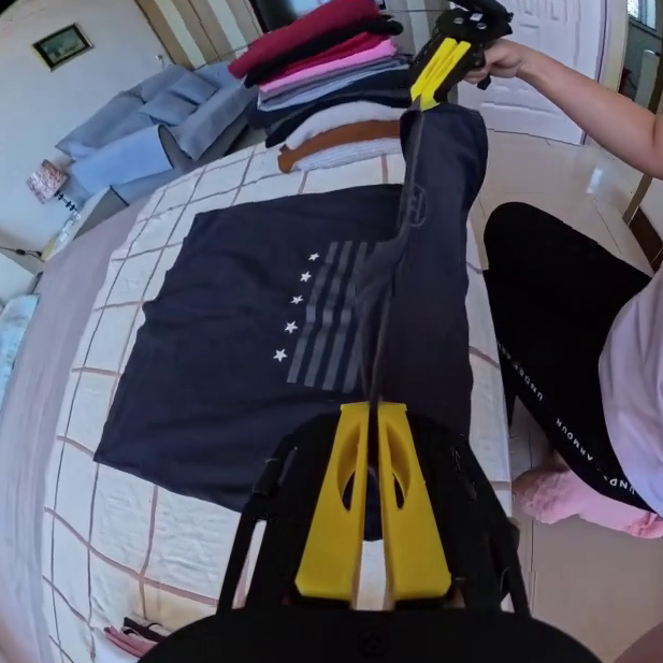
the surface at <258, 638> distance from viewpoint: 3.5 cm
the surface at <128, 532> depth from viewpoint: 40.1 cm
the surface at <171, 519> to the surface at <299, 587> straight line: 49.1 cm
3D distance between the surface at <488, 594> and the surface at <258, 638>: 5.0 cm
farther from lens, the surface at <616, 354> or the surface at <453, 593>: the surface at <616, 354>
